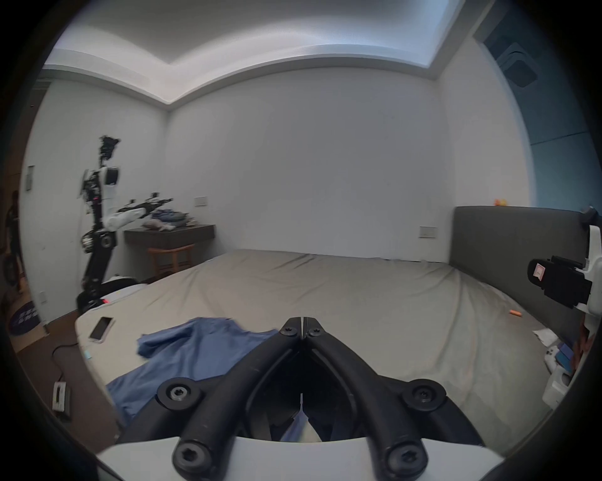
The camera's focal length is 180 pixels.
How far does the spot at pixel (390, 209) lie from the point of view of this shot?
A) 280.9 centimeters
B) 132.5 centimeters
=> B
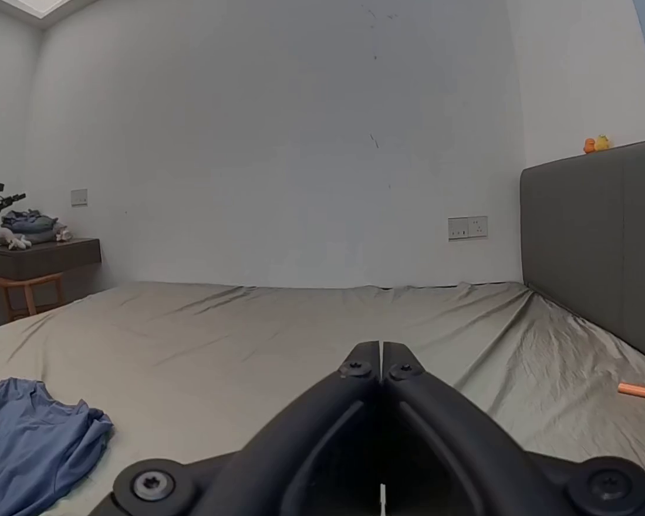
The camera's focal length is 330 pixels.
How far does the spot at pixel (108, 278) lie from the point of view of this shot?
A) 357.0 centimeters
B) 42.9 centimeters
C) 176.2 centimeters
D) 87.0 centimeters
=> C
